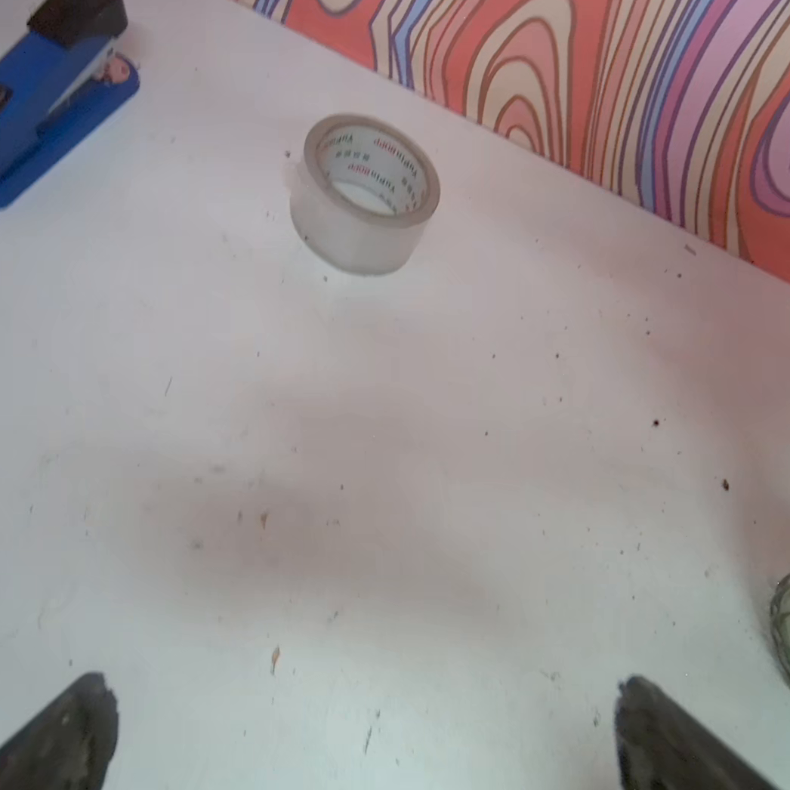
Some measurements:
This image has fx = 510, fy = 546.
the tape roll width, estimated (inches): 3.4
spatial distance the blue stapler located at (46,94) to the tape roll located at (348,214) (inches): 7.2
